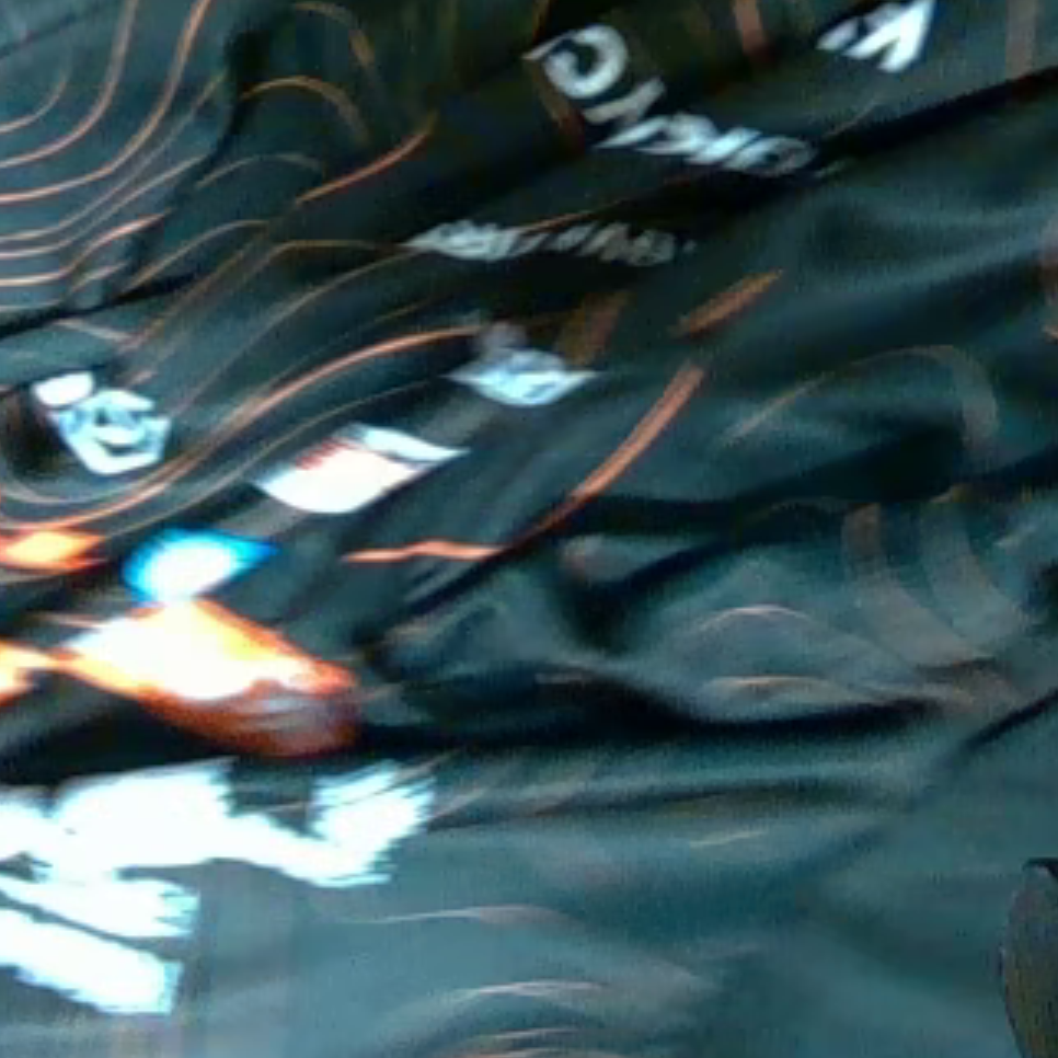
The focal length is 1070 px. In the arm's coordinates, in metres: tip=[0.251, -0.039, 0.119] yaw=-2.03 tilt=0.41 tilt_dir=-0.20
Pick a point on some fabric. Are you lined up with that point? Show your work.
Fabric: at (504, 399)
Spot straight below the gripper: (541, 709)
Error right in the picture ≈ -0.007 m
Error up in the picture ≈ 0.064 m
Picture right, in the arm's axes = (cos(yaw), sin(yaw)) = (cos(-2.03), sin(-2.03)) = (-0.443, -0.896)
Picture up, in the arm's axes = (-sin(yaw), cos(yaw)) = (0.896, -0.443)
Move = error right × picture right + error up × picture up = -0.007 × (-0.443, -0.896) + 0.064 × (0.896, -0.443) = (0.060, -0.022) m
Target = tip + move = (0.251, -0.039) + (0.060, -0.022) = (0.311, -0.061) m
Length of the move = √(0.060² + (-0.022)²) = 0.064 m
Lined up (within 0.02 m)? 0.064 ≥ 0.02, so no
